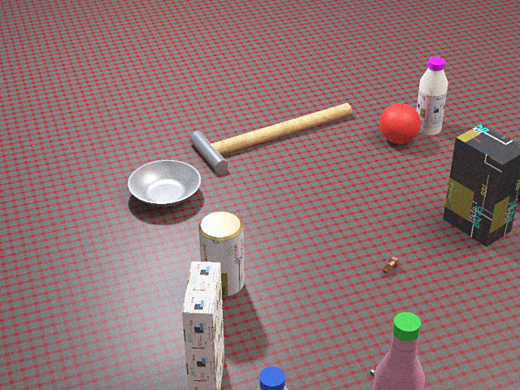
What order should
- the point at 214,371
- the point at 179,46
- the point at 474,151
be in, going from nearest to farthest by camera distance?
1. the point at 214,371
2. the point at 474,151
3. the point at 179,46

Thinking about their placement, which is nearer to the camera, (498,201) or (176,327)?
(176,327)

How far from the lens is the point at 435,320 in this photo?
52.06 inches

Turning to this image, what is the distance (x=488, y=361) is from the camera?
1257 millimetres

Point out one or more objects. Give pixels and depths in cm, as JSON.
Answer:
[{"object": "can", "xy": [223, 249], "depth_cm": 129.9}, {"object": "bottle", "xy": [432, 97], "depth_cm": 166.3}]

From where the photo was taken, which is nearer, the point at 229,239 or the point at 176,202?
the point at 229,239

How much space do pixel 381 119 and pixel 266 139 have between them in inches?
8.74

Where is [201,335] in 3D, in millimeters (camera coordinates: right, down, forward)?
(-73, 177, 1108)

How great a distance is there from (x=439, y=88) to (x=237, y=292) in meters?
0.585

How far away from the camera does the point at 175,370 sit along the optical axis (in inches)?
49.15

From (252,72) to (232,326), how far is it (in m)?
0.752

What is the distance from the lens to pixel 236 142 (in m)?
1.660

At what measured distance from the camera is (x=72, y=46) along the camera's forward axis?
2007mm

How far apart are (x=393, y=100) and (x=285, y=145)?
0.277m

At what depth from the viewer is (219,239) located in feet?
4.229

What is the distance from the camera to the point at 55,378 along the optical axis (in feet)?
4.061

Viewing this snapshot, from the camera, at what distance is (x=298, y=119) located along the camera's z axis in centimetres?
171.4

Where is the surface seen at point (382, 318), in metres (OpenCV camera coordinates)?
(0.183, 0.186, 1.325)
